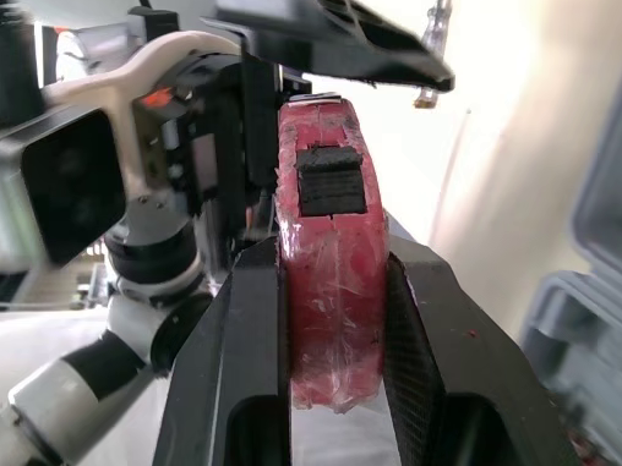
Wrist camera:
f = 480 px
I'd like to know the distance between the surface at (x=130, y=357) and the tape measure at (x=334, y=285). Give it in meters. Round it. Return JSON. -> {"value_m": 0.27}
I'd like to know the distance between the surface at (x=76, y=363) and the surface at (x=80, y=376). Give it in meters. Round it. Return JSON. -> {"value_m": 0.01}
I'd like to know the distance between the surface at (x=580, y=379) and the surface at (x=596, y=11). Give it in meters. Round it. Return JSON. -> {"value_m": 0.16}
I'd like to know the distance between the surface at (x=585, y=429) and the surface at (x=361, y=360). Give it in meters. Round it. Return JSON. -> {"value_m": 0.19}
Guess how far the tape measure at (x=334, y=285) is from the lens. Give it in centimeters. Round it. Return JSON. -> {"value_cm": 8}
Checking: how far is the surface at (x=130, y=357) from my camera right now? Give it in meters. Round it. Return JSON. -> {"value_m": 0.31}
